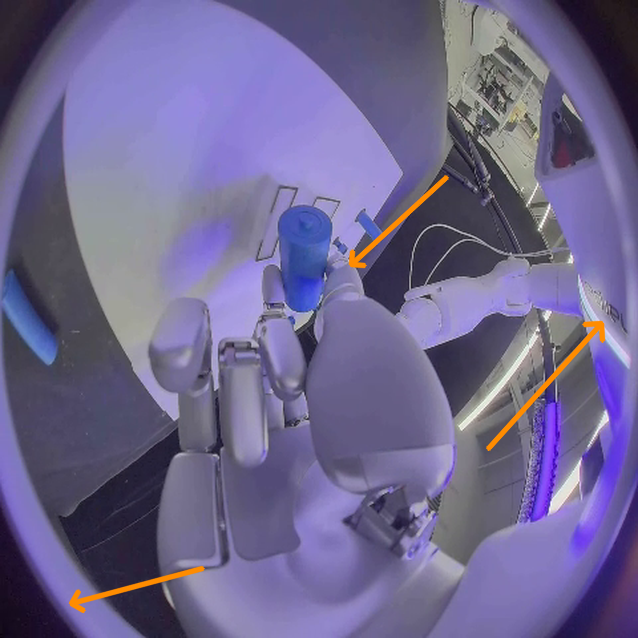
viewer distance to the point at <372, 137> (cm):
14.5
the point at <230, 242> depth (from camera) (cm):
12.0
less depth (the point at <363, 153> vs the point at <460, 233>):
point at <363, 153>
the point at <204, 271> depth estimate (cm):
11.8
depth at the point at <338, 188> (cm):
16.8
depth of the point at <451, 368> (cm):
93.1
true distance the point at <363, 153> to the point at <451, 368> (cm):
120.7
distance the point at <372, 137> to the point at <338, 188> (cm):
6.0
